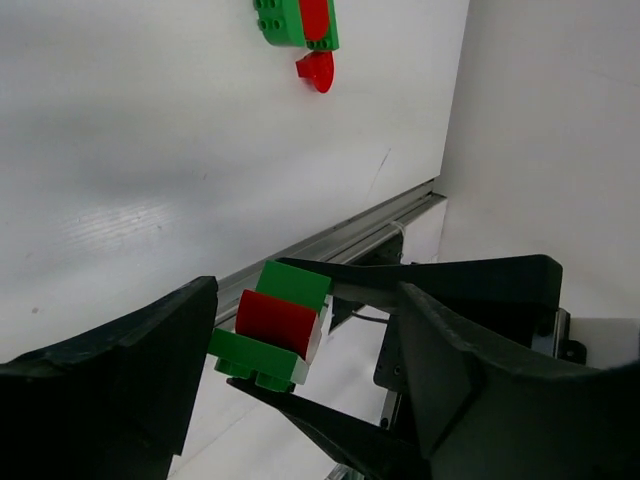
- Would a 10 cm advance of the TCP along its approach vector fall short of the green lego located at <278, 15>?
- Yes.
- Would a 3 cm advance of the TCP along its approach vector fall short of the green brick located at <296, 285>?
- No.
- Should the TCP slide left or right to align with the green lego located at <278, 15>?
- Left.
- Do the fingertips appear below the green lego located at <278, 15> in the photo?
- Yes.
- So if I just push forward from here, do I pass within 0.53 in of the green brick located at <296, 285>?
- No.
